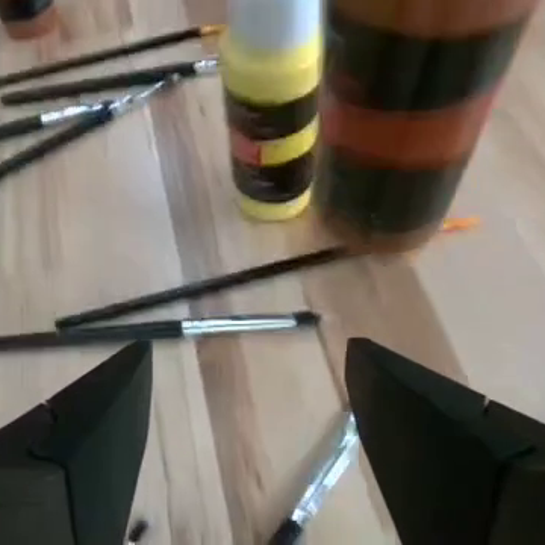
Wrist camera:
The yellow bottle near x=270, y=47 — how far ahead of the fingertips along the approach axis?

About 5.5 cm.

After a 1.5 cm push forward along its pointing axis, is the end effector still shy of the brown bottle near x=418, y=52? Return a boolean.

true

Looking at the wrist camera feed, what's the up/down separation between the brown bottle near x=418, y=52 and the gripper's pointing line?

Offset is 6.4 cm up.

Looking at the gripper, is the brown bottle near x=418, y=52 off to its left or its right?

Right, that's it.

How far across, left or right, is the yellow bottle near x=270, y=47 from the jaws?

Maybe 0.6 cm to the right.

